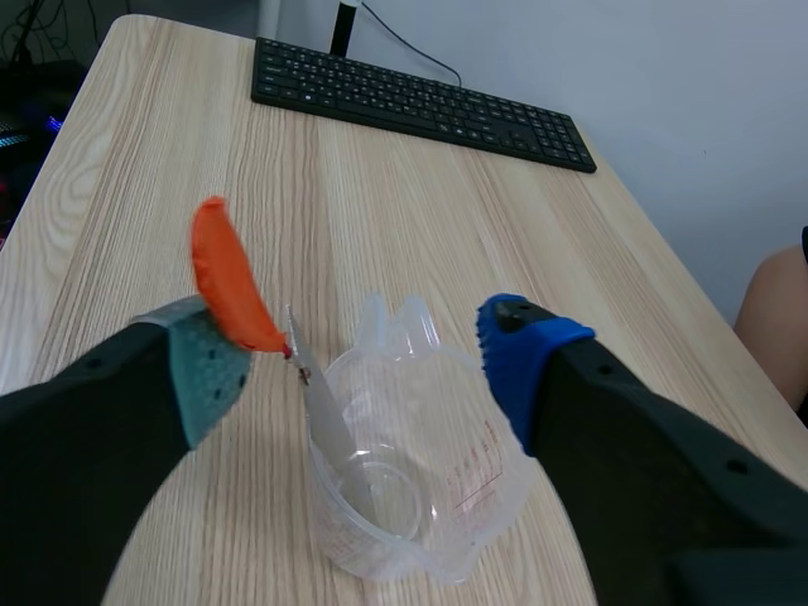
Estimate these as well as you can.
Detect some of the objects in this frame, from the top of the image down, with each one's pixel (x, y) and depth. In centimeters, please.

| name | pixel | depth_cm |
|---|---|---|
| black keyboard | [288, 76] | 50.8 |
| clear plastic measuring cup | [436, 471] | 27.8 |

